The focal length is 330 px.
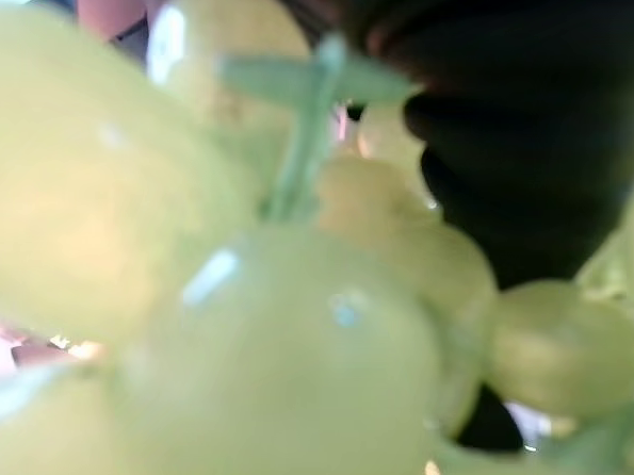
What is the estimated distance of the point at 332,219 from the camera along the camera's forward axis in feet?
0.213

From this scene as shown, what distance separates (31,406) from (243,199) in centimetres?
4.8

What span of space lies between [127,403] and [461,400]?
2.30 inches

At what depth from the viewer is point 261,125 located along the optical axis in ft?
0.214

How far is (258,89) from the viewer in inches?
2.52

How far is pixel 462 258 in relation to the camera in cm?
6.7

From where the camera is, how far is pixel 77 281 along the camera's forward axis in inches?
2.16

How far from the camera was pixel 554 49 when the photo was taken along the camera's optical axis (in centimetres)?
3.9

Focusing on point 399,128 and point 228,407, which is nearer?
point 228,407

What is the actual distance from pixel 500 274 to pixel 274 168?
0.051 m

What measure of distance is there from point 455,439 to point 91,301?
7.0cm

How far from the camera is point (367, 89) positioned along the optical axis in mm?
68

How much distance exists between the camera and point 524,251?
64 millimetres

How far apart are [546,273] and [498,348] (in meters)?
0.018

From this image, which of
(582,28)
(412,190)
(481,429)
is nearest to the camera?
(582,28)

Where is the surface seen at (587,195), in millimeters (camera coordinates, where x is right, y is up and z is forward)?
(41, 6, 50)

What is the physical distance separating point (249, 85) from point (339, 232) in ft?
0.104

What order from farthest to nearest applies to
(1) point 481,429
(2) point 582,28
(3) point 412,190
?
1. (3) point 412,190
2. (1) point 481,429
3. (2) point 582,28

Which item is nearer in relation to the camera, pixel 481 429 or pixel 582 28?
pixel 582 28

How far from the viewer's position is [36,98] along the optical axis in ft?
0.165

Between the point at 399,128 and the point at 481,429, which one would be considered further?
the point at 399,128

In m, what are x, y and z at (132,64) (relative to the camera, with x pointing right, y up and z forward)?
(-0.030, 0.028, 0.058)

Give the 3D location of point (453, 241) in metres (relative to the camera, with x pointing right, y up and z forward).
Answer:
(0.030, -0.001, 0.073)
